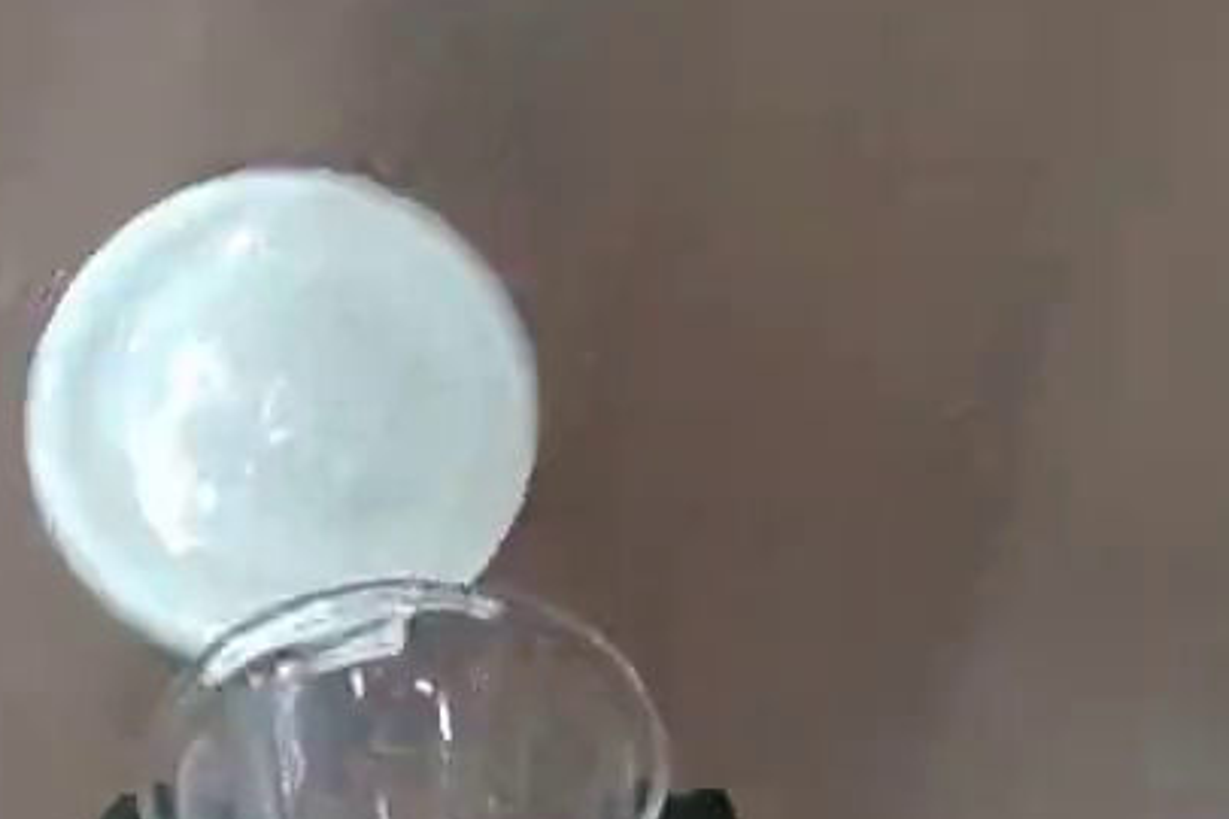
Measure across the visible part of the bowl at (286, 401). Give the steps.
Physical span ≈ 12.0 cm
Opposite edges: (28, 465), (523, 329)
Span in the image = sqrt((523 - 28)^2 + (465 - 329)^2) = 513 px
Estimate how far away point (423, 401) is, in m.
0.302
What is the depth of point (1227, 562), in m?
0.380
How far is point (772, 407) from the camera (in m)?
0.345
